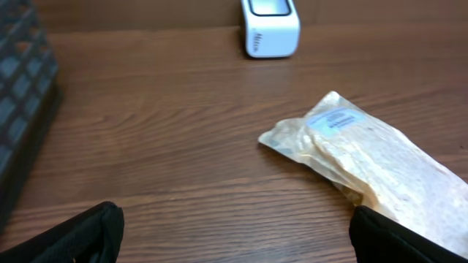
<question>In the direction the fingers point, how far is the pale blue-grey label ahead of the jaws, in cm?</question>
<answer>16.5</answer>
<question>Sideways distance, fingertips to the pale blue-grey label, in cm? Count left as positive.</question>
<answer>-10.6</answer>
